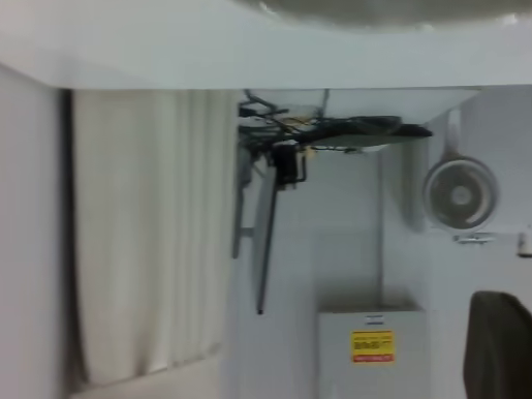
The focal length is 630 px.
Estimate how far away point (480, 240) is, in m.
2.26
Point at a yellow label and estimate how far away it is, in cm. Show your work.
Location: (372, 346)
Opposite edges: (351, 347), (394, 347)
Apparent size = 394 − 351 = 43 px
True size ≈ 15.2 cm
Distance = focal length × true size ÷ apparent size = 630 × 15.2 ÷ 43 = 222.7 cm
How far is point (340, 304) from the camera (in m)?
2.29
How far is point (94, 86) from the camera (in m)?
0.62
